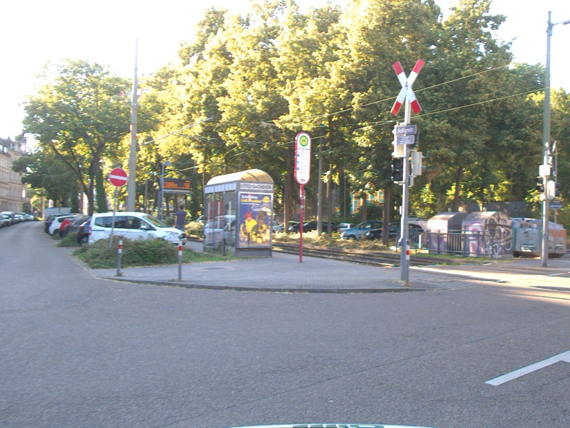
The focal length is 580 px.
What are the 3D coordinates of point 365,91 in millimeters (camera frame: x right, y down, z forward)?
(4037, -5872, 28739)

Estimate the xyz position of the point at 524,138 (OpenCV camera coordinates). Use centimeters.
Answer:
(1221, -367, 2889)

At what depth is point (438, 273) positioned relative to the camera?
15833 millimetres

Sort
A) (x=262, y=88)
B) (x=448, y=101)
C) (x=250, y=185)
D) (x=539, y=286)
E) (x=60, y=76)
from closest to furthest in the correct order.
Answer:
(x=539, y=286), (x=250, y=185), (x=448, y=101), (x=262, y=88), (x=60, y=76)

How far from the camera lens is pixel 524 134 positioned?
2877cm

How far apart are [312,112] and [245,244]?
1069cm

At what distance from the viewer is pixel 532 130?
2899cm

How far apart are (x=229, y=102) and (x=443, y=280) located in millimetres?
26510

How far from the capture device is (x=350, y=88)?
28.3m

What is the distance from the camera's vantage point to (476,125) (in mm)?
27911

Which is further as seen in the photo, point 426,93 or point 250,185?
point 426,93

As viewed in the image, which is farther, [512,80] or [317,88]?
[512,80]

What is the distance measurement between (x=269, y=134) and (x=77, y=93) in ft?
41.9

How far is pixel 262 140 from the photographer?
3690 centimetres

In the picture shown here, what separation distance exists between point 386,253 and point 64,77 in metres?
26.7

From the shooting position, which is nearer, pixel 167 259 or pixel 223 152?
pixel 167 259

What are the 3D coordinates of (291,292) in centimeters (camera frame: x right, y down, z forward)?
(13, 150, 1152)

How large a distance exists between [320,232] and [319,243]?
3.41 m

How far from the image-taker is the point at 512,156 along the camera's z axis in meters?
34.5

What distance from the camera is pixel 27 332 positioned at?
7.30 metres

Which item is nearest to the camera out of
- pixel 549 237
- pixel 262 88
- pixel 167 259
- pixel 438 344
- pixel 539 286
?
pixel 438 344

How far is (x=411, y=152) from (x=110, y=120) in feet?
66.2

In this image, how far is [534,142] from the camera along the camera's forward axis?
3194cm
